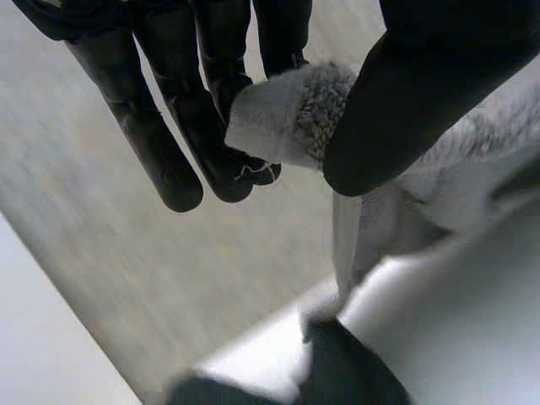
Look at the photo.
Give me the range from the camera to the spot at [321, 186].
22.4 inches
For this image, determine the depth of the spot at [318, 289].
23.9 inches
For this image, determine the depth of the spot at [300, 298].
23.8 inches
